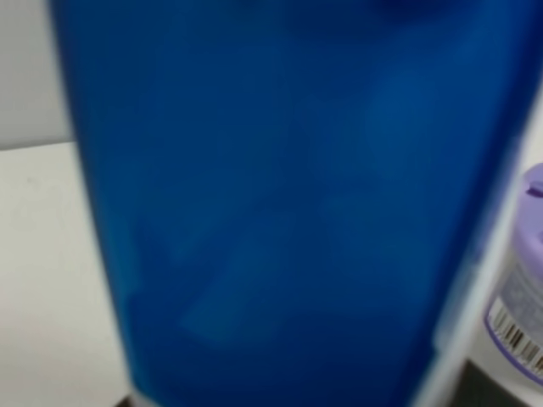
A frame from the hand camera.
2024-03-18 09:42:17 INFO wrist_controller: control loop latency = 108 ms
Input: What is the distance between the camera and the point at (81, 236)? In mm, please. Answer in JSON.
Output: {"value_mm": 216}
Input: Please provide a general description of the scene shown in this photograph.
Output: A smooth, blurry blue object fills the centre of the view, very close to the camera. Part of a white container with a purple lid and a barcode label is visible at the right edge. The background consists of plain, pale surfaces.
Input: Work out how far the point at (522, 281) is from the point at (40, 260). In mm, please. Answer in JSON.
Output: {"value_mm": 173}
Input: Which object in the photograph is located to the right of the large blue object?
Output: A white container with a purple lid
Input: What distance is the point at (36, 161) from the camera at? In mm, please. Answer in JSON.
Output: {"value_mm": 253}
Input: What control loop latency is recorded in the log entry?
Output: 108 ms
Input: Tell me if the point at (522, 281) is beyond 80 mm from the camera. Answer in JSON.
Output: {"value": true}
